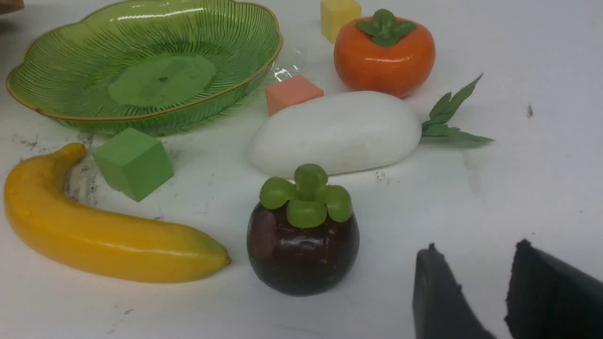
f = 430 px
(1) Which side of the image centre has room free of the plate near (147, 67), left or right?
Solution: right
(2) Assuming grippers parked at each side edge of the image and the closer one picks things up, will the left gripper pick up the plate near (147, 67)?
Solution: yes
